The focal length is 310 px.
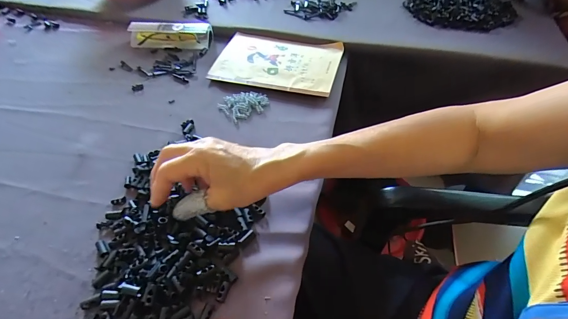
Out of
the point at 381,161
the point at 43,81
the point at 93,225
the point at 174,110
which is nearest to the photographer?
the point at 381,161

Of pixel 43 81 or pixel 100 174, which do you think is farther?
pixel 43 81

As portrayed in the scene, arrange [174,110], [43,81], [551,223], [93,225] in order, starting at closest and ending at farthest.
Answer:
[551,223] → [93,225] → [174,110] → [43,81]

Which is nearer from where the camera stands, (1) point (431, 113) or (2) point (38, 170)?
(1) point (431, 113)

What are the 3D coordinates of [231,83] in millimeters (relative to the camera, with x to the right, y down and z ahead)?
(-86, -127, 515)

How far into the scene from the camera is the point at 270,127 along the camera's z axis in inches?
17.95

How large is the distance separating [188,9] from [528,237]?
70.5 centimetres

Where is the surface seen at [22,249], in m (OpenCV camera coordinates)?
(-0.288, 0.098, 0.349)

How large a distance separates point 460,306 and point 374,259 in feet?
0.461

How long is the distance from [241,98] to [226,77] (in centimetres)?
6.1

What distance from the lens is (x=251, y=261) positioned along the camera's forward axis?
0.326 meters

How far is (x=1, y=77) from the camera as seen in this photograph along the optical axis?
0.565 m

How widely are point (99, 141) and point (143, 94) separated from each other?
4.35 inches

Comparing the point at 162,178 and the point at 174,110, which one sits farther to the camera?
the point at 174,110

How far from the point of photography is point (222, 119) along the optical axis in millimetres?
466

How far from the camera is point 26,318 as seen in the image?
0.305 metres

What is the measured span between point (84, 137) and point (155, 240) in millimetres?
224

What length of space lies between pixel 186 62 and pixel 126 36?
17.2 centimetres

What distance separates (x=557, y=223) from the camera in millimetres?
243

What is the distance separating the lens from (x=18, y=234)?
36.3 centimetres

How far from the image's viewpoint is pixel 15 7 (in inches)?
29.34

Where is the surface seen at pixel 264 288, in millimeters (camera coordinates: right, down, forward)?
(-19, 126, 310)

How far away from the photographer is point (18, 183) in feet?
1.340
